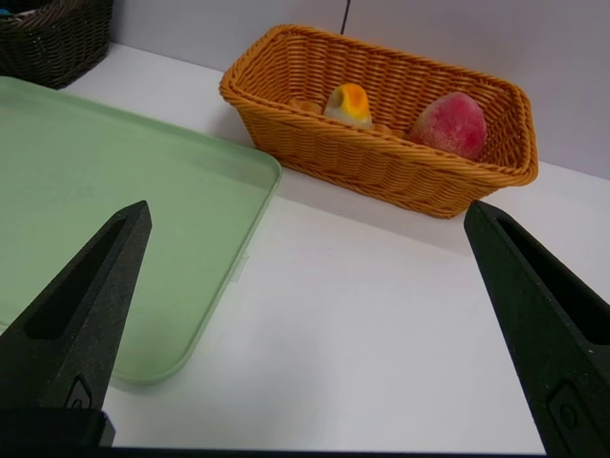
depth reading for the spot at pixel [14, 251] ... 12.4 inches.
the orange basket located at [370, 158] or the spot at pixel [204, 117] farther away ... The spot at pixel [204, 117].
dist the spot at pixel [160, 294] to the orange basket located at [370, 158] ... 8.6 inches.
